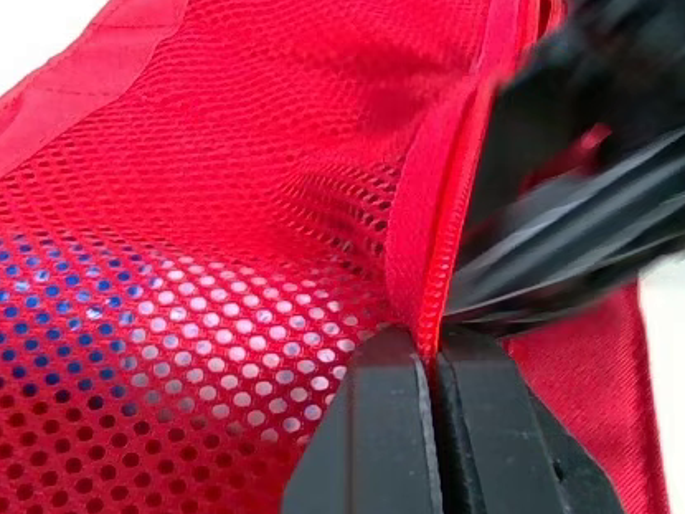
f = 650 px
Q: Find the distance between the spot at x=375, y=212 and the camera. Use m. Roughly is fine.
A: 0.12
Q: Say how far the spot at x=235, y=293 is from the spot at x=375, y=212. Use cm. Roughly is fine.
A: 3
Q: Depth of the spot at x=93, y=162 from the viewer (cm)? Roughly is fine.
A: 15
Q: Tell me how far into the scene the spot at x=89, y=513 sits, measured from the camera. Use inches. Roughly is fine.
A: 4
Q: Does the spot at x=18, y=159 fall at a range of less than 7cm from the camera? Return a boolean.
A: False
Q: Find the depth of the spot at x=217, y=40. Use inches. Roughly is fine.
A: 8
